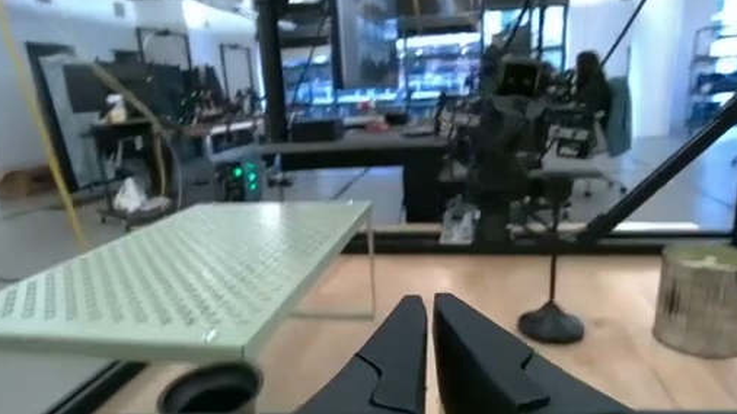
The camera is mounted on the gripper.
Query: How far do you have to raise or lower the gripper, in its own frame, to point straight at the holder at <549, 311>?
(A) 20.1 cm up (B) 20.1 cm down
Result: (B)
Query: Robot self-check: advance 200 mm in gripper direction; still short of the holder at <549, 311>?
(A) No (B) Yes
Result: (B)
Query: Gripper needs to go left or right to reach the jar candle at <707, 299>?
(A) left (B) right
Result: (B)
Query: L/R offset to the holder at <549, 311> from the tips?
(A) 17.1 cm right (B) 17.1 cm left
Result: (A)
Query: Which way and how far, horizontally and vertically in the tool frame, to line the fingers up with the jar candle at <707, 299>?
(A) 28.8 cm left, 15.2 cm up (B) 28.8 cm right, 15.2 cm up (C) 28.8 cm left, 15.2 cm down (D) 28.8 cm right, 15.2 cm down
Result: (D)
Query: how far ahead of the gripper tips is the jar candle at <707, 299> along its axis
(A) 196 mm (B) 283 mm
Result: (B)
